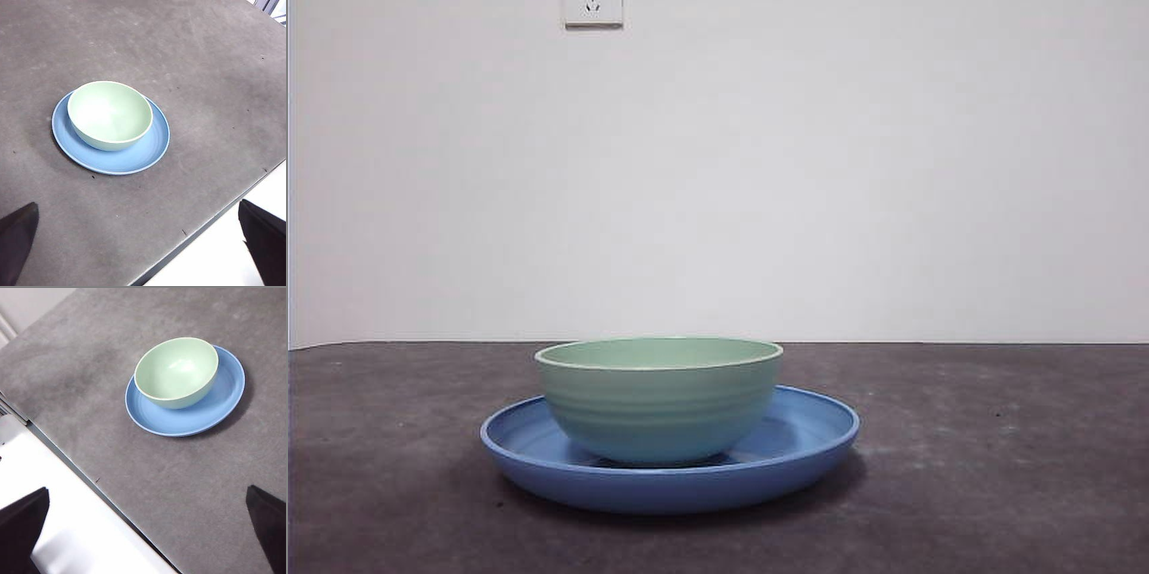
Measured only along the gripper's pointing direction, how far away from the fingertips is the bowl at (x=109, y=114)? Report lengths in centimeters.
about 38.1 centimeters

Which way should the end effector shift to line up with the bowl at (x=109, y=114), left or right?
left

